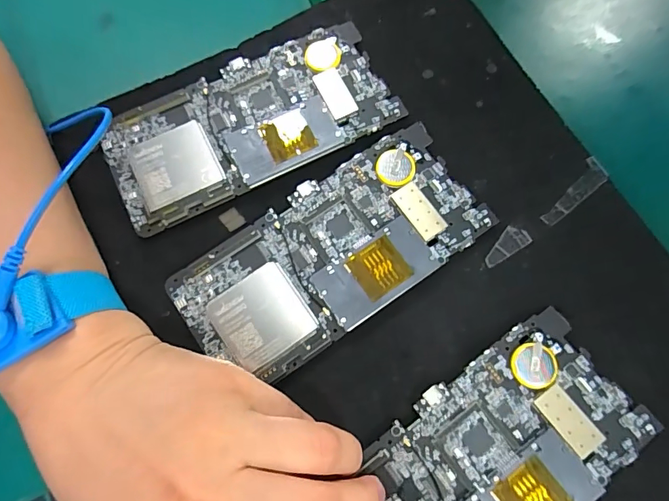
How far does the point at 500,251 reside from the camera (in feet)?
0.751

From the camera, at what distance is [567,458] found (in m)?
0.194

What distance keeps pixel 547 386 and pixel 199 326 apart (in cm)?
16.5

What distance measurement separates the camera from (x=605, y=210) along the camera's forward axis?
0.229 metres

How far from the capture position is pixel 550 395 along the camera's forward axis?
201 mm

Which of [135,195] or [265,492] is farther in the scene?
[135,195]

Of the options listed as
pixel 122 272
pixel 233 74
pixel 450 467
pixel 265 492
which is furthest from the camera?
pixel 233 74

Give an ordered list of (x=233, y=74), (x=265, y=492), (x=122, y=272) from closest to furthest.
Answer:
(x=265, y=492)
(x=122, y=272)
(x=233, y=74)

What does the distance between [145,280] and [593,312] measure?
22.3 cm

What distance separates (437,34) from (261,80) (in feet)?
0.339

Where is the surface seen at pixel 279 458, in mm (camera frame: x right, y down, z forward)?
(-20, 74, 159)

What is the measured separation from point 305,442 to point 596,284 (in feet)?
0.521

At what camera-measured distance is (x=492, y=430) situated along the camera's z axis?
0.664 feet

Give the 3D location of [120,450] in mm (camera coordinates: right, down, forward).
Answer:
(-75, 70, 156)

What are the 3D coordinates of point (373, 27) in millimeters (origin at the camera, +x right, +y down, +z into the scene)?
(23, -129, 259)

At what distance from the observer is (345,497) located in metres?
0.159

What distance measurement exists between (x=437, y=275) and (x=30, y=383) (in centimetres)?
17.8

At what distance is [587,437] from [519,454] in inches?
1.18

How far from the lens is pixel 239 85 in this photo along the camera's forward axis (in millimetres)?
250

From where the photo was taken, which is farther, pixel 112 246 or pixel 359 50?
pixel 359 50

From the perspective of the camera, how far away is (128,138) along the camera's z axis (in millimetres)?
243

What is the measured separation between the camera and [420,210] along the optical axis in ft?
0.743

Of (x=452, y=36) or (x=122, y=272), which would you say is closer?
(x=122, y=272)
